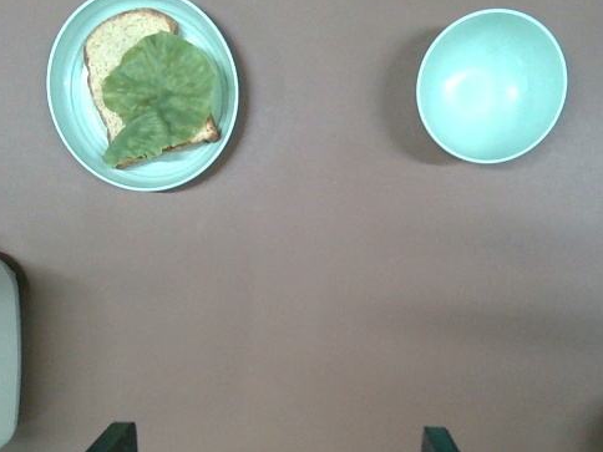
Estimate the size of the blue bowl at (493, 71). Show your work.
Physical size ≈ 13.5 cm
Edges: (491, 9), (491, 162)
Apparent size = 162 − 9 = 153 px
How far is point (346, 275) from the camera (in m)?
0.537
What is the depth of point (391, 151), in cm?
50.9
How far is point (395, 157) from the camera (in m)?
0.510
